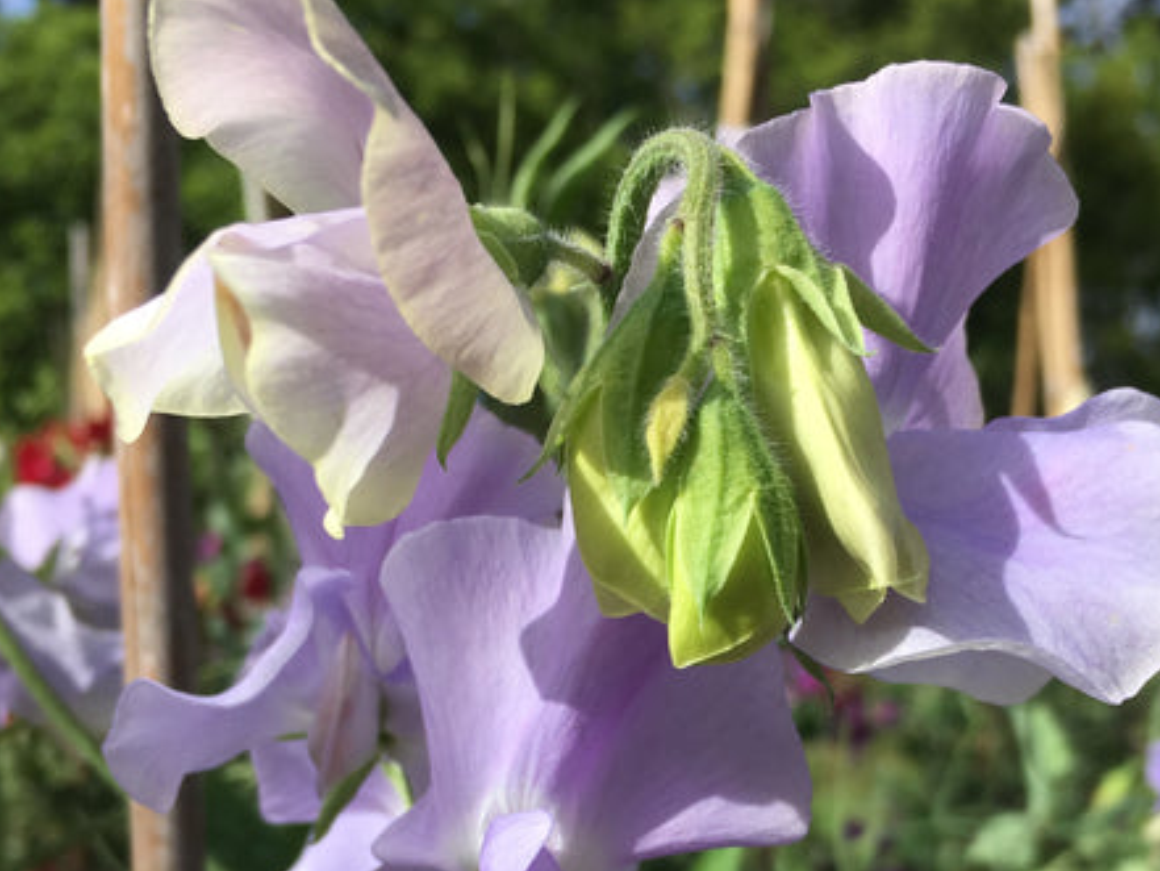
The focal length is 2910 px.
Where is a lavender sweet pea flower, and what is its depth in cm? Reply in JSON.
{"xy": [998, 490], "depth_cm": 22.9}
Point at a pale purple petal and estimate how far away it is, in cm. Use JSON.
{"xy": [338, 140], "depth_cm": 21.4}
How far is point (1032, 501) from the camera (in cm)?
22.8
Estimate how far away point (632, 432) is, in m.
0.216
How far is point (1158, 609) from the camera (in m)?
0.221
